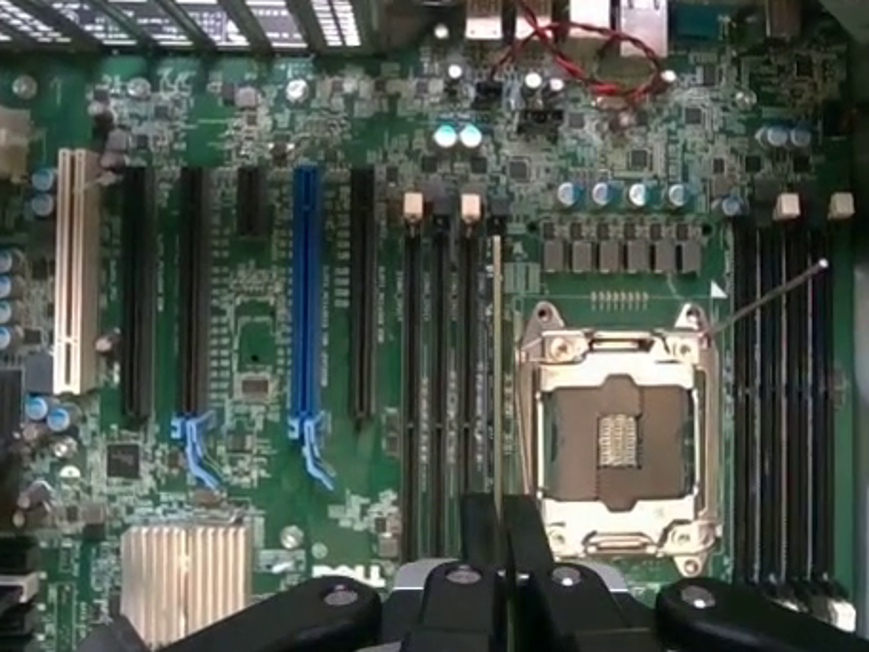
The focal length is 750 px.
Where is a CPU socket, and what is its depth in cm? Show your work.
Location: (617, 428)
Endpoints: (617, 553), (620, 330)
Span in the image = sqrt((620 - 617)**2 + (553 - 330)**2) = 223 px
Real span ~ 8.2 cm
Depth = focal length * real span / span in the image = 750 * 8.2 / 223 = 27.6 cm
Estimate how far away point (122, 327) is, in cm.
26.9
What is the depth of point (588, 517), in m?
0.276
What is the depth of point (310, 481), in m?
0.276
